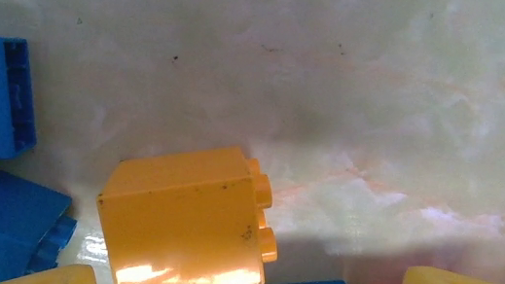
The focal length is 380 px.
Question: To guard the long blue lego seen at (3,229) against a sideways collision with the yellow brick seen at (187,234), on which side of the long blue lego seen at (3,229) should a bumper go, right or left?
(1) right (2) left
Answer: 1

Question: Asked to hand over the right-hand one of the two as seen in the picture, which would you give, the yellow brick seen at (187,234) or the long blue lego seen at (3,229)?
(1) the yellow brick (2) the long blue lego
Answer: 1

